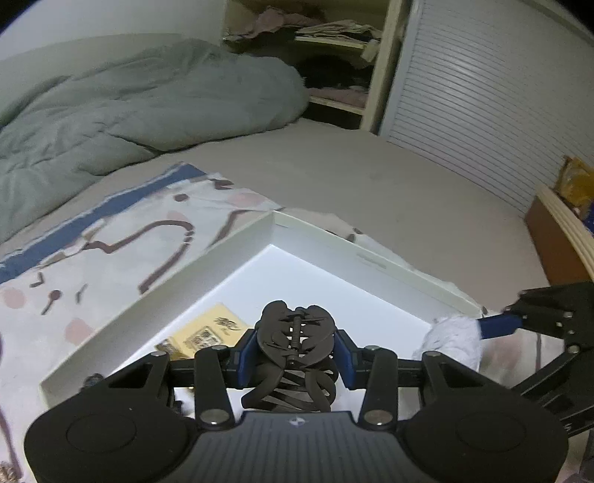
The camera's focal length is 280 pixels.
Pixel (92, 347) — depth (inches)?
Its depth is about 6.6 inches.
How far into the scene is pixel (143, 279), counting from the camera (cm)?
It's 27.8 centimeters away.
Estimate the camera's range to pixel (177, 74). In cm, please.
Looks like 69.9 centimeters.
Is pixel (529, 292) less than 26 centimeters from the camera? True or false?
true
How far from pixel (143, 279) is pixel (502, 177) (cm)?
It's about 105.4 centimeters.
